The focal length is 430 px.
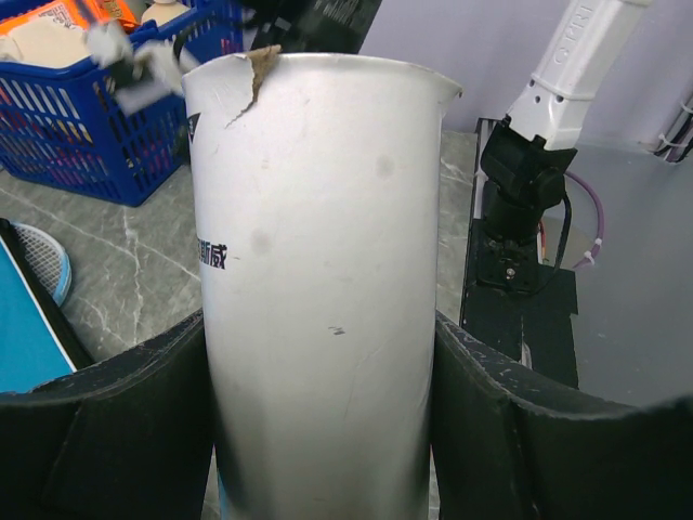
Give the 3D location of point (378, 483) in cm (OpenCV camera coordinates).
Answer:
(0.8, 5.2, 10.0)

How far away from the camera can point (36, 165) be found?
581 millimetres

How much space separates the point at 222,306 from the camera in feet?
0.31

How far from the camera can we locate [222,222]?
90 millimetres

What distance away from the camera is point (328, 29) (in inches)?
9.39

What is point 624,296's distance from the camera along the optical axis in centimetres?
48.1

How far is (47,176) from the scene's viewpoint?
23.52 inches

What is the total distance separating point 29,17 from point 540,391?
66.7cm

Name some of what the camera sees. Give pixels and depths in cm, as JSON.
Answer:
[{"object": "white tube", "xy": [325, 250], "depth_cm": 8.5}]

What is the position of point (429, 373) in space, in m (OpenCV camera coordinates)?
(0.022, 0.029, 0.110)

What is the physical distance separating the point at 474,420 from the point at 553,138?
39.6 centimetres

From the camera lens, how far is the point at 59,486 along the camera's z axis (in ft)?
0.20

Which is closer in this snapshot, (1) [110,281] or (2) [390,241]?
(2) [390,241]

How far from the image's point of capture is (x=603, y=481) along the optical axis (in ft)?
0.16

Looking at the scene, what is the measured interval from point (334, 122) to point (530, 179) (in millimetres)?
413

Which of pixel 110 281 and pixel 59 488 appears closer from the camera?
pixel 59 488

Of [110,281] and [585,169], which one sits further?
[585,169]

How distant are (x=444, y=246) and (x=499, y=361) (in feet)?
1.50
